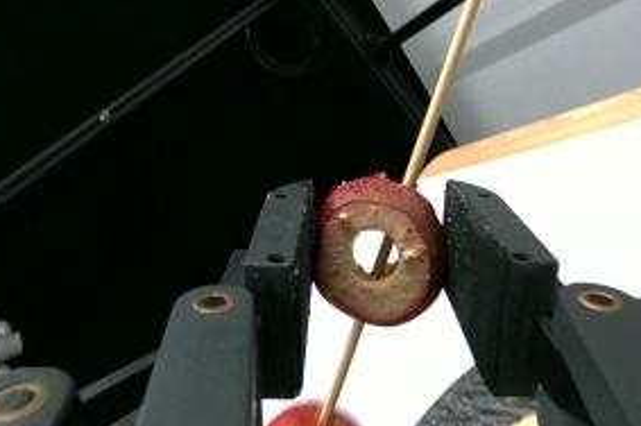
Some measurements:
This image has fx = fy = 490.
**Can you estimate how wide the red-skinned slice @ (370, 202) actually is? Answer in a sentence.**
The red-skinned slice @ (370, 202) has a width of 2.6 centimeters.

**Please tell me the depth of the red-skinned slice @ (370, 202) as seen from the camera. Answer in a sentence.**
The red-skinned slice @ (370, 202) lies at roughly 10.1 centimeters from the camera.

